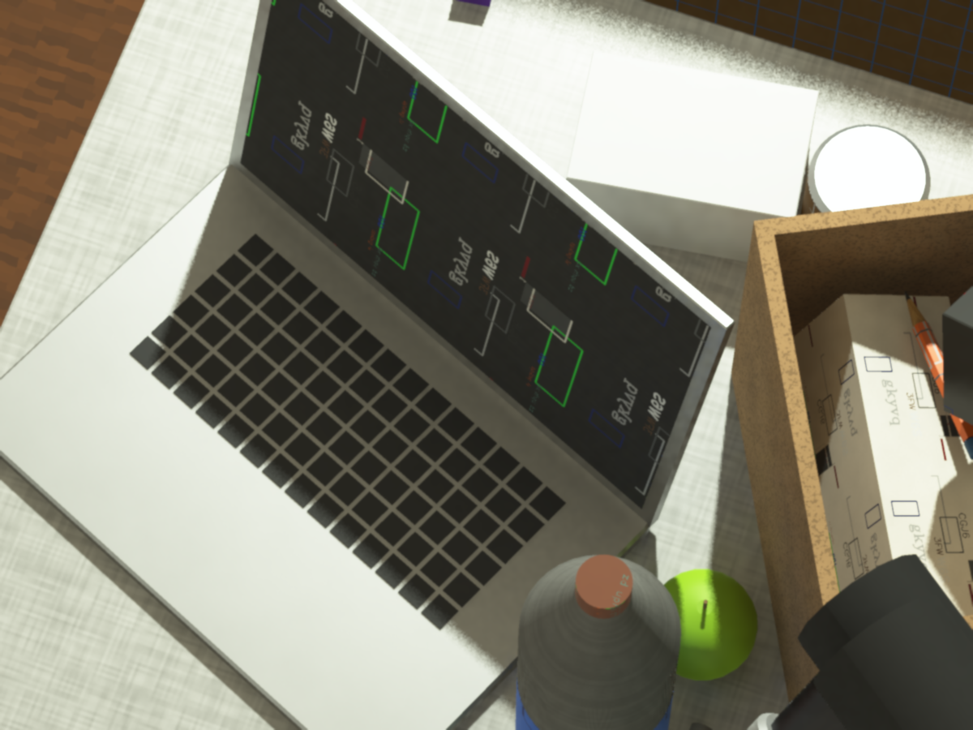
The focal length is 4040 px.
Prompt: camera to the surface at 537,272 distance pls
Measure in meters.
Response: 2.37

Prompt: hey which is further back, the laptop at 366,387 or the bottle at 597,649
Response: laptop

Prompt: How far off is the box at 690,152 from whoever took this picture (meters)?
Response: 2.48

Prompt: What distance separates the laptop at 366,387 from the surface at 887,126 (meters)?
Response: 0.38

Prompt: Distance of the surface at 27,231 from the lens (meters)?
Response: 3.51

